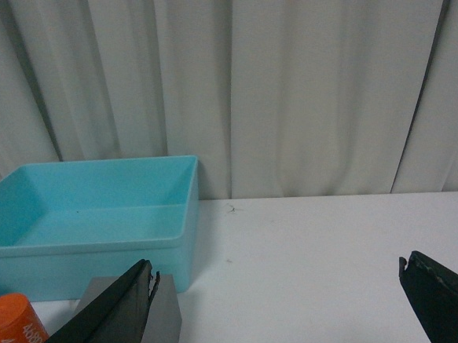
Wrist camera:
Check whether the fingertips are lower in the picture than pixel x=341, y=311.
no
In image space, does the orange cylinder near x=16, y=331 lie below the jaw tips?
yes
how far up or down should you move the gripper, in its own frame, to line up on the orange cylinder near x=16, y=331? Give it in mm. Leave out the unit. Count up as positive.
-202
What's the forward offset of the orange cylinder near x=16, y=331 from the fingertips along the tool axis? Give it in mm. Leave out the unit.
119
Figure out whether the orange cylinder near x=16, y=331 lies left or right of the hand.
left
